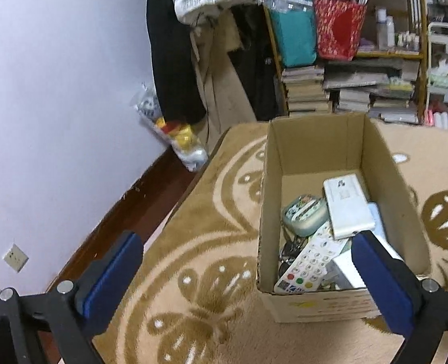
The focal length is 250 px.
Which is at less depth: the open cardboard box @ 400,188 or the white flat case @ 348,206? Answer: open cardboard box
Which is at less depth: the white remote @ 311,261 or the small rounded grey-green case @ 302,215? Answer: white remote
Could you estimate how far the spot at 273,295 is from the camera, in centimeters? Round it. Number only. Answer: 17
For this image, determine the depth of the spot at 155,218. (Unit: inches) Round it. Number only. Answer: 46
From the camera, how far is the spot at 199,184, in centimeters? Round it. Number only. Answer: 51
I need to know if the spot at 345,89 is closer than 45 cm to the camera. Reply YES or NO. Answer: NO
